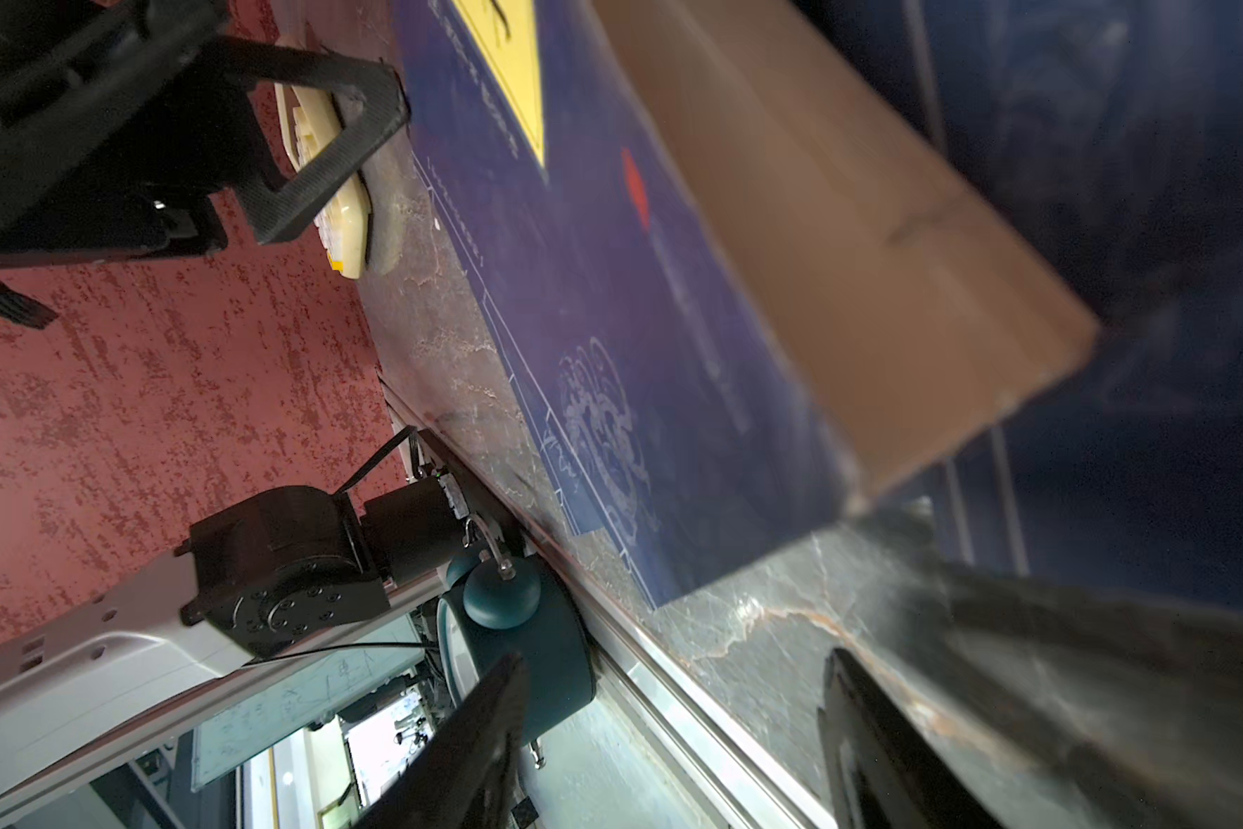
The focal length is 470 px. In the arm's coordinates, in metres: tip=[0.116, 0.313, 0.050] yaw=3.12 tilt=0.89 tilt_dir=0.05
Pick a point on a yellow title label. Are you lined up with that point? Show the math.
Yellow title label: pixel (508, 57)
Spot straight below the gripper: (795, 581)
Offset right in the image ≈ -0.051 m
Offset up in the image ≈ 0.101 m
Image right, in the arm's axes = (cos(yaw), sin(yaw)) = (cos(3.12), sin(3.12)) = (-1.000, 0.022)
Image up, in the arm's axes = (-sin(yaw), cos(yaw)) = (-0.022, -1.000)
Move = offset right * image right + offset up * image up = -0.051 * (-1.000, 0.022) + 0.101 * (-0.022, -1.000) = (0.049, -0.102) m
New position = tip + move = (0.116, 0.313) + (0.049, -0.102) = (0.165, 0.211) m
Distance to move = sqrt(0.049^2 + (-0.102)^2) = 0.113 m
Lined up (within 0.02 m)? 0.113 >= 0.02, so no
